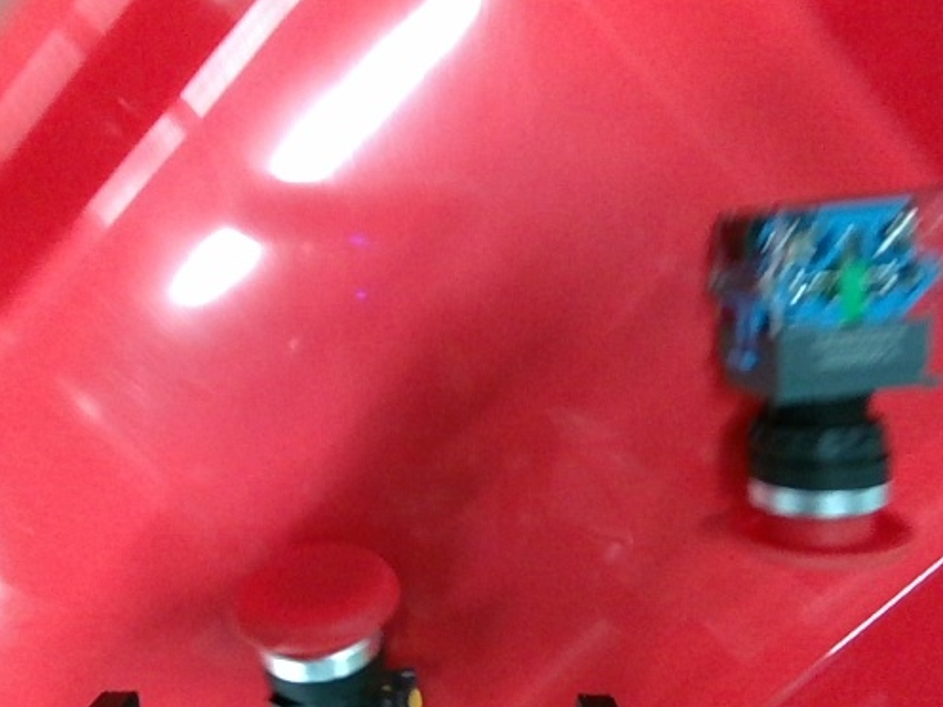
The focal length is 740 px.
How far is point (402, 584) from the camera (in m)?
0.19
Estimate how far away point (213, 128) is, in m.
0.16
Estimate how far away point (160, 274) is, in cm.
16.7
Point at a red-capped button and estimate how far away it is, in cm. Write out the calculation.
Pixel: (318, 599)
Endpoints: (240, 629), (390, 569)
Size in the image = √((390 - 240)² + (629 - 569)²) = 162 px
Physical size ≈ 3.8 cm
Distance from the camera = focal length · physical size / size in the image = 740 · 3.8 / 162 = 17.4 cm
